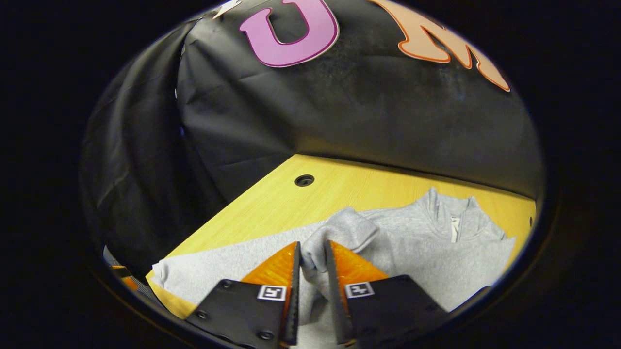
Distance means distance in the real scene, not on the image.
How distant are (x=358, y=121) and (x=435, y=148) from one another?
20.6 cm

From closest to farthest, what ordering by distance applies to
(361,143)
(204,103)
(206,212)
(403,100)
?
(403,100)
(361,143)
(204,103)
(206,212)

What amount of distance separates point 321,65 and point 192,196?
0.961 meters

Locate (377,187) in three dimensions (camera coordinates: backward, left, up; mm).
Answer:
(-313, -142, -22)

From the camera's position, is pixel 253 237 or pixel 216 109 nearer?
pixel 253 237

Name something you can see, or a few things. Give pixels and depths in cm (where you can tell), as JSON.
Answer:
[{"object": "bunched grey sleeve", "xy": [339, 232]}, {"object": "stand-up zip collar", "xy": [453, 213]}, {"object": "hem", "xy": [160, 274]}, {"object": "black cloth wall", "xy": [388, 111], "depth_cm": 28.7}]

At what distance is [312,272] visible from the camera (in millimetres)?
111

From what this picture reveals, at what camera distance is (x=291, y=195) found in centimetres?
34.5

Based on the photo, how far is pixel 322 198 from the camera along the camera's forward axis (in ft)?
1.055

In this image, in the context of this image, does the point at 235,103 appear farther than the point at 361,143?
Yes

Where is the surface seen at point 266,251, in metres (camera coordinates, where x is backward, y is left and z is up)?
(-0.229, 0.076, -0.140)

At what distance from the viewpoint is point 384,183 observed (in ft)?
1.041

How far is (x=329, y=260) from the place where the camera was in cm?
10.2

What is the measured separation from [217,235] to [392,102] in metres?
0.510

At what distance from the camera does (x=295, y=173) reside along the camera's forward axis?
1.372 ft

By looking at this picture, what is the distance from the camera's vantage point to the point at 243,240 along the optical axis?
0.849 ft

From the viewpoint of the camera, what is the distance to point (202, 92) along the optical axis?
0.401 metres

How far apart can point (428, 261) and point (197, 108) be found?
0.833 metres
